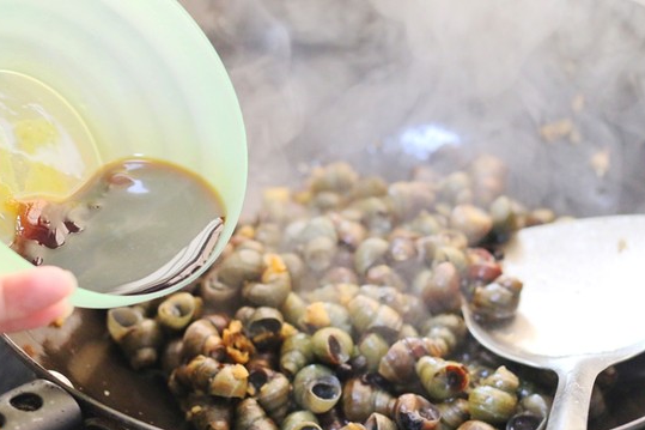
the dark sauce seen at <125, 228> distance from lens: 41 cm
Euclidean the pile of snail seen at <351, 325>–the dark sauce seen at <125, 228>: 11 cm
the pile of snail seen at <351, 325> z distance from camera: 48 cm
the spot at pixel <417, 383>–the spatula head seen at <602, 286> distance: 10 cm
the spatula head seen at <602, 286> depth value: 50 cm
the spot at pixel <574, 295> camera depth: 50 cm
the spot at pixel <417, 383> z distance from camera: 47 cm
